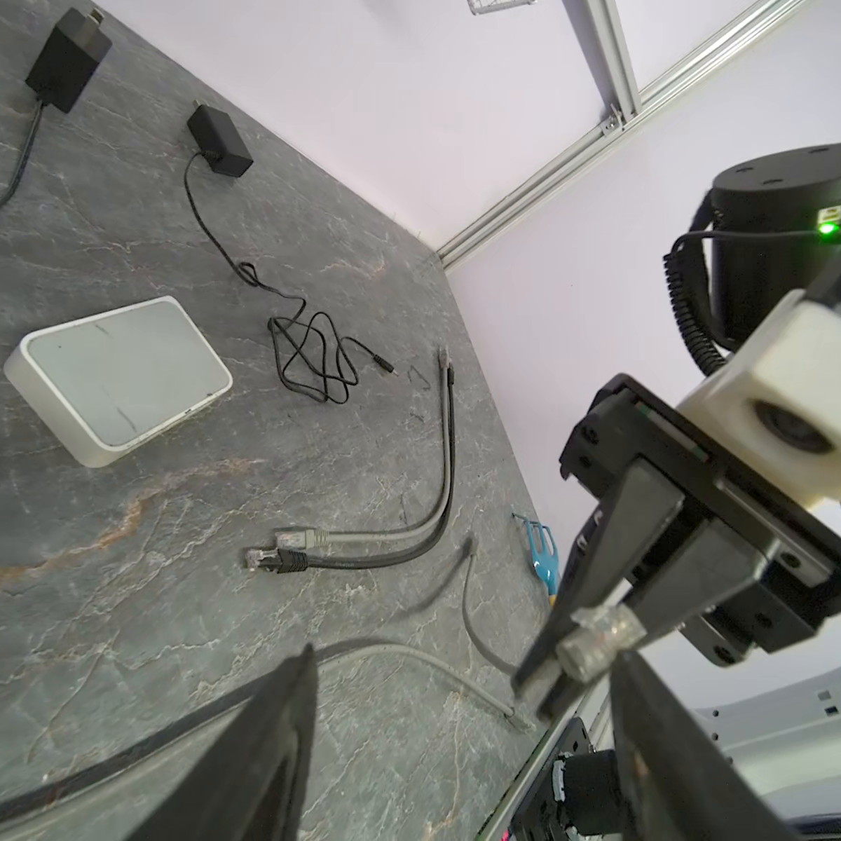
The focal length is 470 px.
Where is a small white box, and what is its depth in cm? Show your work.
Position in the image: (118, 372)
Edges: (40, 416), (193, 324)
Span in pixels = √((193 - 40)² + (416 - 324)²) = 179 px
Real span ≈ 10.3 cm
Distance = focal length · real span / span in pixels = 470 · 10.3 / 179 = 27.0 cm
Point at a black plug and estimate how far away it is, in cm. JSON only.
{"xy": [76, 48], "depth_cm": 31.1}
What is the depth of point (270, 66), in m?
0.53
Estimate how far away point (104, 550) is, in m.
0.24
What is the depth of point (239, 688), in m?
0.27
